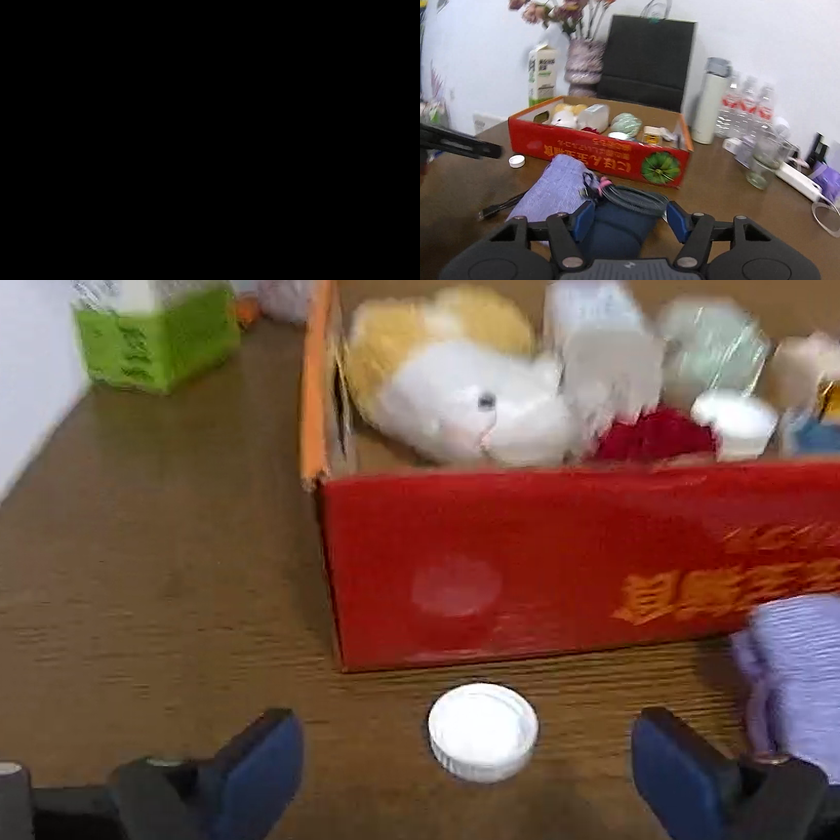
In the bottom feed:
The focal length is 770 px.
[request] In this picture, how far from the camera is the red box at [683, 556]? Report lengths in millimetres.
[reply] about 217mm
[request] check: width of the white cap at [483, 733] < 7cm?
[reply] yes
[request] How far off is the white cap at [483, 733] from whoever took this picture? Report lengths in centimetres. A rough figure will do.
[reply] about 20cm
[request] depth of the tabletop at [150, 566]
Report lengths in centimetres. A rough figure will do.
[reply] about 27cm
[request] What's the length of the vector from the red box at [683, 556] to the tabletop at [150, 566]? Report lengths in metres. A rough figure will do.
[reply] about 0.19m
